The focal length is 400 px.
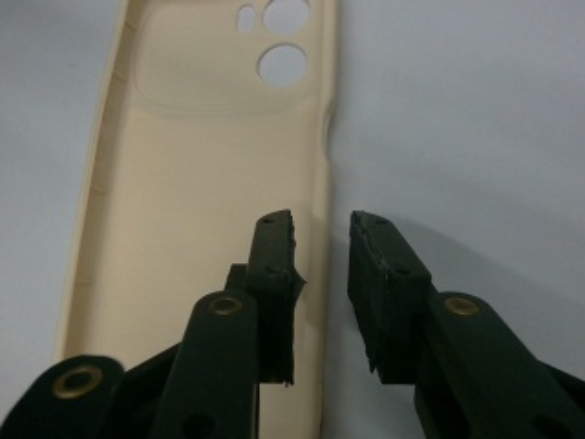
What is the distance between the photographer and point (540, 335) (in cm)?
10.1

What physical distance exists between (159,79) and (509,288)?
0.134 meters

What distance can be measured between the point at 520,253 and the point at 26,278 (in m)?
0.160

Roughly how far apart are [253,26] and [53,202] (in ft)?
0.318

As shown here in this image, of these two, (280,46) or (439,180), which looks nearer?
(439,180)

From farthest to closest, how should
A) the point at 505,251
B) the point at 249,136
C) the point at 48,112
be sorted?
the point at 48,112 → the point at 249,136 → the point at 505,251

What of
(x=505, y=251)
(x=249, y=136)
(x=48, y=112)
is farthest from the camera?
(x=48, y=112)

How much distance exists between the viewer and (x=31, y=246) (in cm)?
14.2

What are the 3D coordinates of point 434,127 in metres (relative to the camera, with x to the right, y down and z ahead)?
(0.043, -0.028, 0.120)

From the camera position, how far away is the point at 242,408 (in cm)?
4.7

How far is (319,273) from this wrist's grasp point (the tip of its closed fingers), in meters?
0.009

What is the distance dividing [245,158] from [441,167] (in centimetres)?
6.1

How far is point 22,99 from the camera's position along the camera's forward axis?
0.524ft

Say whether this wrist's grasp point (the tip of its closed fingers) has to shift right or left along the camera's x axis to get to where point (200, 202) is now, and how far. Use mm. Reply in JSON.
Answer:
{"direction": "left", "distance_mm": 38}

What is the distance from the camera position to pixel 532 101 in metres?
0.115

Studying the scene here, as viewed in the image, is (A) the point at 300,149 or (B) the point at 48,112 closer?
(A) the point at 300,149

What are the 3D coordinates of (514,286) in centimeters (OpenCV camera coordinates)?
(5.9, 1.8, 10.5)

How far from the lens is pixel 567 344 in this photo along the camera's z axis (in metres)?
0.100

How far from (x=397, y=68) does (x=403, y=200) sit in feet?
0.143

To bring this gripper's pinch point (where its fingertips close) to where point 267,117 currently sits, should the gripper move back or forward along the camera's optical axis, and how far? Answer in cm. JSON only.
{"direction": "forward", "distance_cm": 2.0}

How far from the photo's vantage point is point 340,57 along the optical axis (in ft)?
0.433

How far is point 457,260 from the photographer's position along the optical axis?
11.0 centimetres

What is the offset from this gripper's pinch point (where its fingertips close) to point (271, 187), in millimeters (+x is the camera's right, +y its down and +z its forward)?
(-14, -17, 14)

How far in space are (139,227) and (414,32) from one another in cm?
11.1

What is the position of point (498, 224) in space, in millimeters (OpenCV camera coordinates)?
(57, 1, 110)

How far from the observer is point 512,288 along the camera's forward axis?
105 mm
